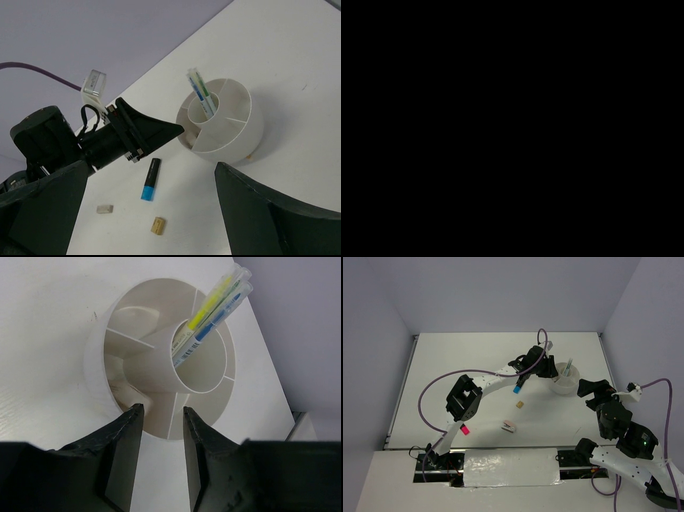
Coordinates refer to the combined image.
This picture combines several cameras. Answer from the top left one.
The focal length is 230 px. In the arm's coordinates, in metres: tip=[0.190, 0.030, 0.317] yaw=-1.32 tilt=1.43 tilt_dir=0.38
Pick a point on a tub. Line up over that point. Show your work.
Tub: at (221, 125)
Spot straight below the gripper: (284, 224)
Offset right in the image ≈ -0.039 m
Offset up in the image ≈ 0.154 m
Image right, in the arm's axes = (cos(yaw), sin(yaw)) = (cos(-1.32), sin(-1.32)) = (0.248, -0.969)
Image up, in the arm's axes = (-sin(yaw), cos(yaw)) = (0.969, 0.248)
Move = offset right × image right + offset up × image up = -0.039 × (0.248, -0.969) + 0.154 × (0.969, 0.248) = (0.140, 0.076) m
New position = tip + move = (0.190, 0.030) + (0.140, 0.076) = (0.330, 0.106) m
Length of the move = √(0.140² + 0.076²) = 0.159 m
Lined up before moving (within 0.02 m)? 0.159 ≥ 0.02, so no
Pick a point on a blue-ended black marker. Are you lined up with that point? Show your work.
Blue-ended black marker: at (151, 179)
Spot straight below the gripper: (284, 224)
Offset right in the image ≈ -0.261 m
Offset up in the image ≈ 0.125 m
Image right, in the arm's axes = (cos(yaw), sin(yaw)) = (cos(-1.32), sin(-1.32)) = (0.248, -0.969)
Image up, in the arm's axes = (-sin(yaw), cos(yaw)) = (0.969, 0.248)
Move = offset right × image right + offset up × image up = -0.261 × (0.248, -0.969) + 0.125 × (0.969, 0.248) = (0.056, 0.284) m
New position = tip + move = (0.190, 0.030) + (0.056, 0.284) = (0.246, 0.314) m
Length of the move = √(0.056² + 0.284²) = 0.289 m
Lined up (within 0.02 m)? 0.289 ≥ 0.02, so no
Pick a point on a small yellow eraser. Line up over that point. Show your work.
Small yellow eraser: at (158, 225)
Spot straight below the gripper: (284, 224)
Offset right in the image ≈ -0.240 m
Offset up in the image ≈ 0.020 m
Image right, in the arm's axes = (cos(yaw), sin(yaw)) = (cos(-1.32), sin(-1.32)) = (0.248, -0.969)
Image up, in the arm's axes = (-sin(yaw), cos(yaw)) = (0.969, 0.248)
Move = offset right × image right + offset up × image up = -0.240 × (0.248, -0.969) + 0.020 × (0.969, 0.248) = (-0.040, 0.238) m
New position = tip + move = (0.190, 0.030) + (-0.040, 0.238) = (0.150, 0.268) m
Length of the move = √((-0.040)² + 0.238²) = 0.241 m
Lined up before moving (within 0.02 m)? 0.241 ≥ 0.02, so no
